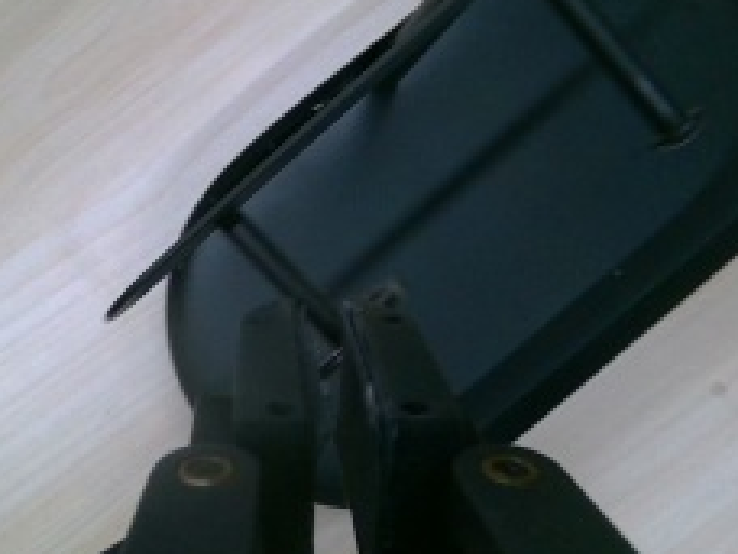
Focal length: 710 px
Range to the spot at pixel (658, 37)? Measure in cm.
32.4 cm
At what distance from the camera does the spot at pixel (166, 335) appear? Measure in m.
0.280 m
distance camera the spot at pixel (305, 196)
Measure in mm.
295 mm
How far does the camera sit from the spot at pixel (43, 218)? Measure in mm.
278 mm
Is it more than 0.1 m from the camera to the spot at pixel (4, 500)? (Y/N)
Y
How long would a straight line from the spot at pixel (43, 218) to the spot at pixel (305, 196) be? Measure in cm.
11.0 cm
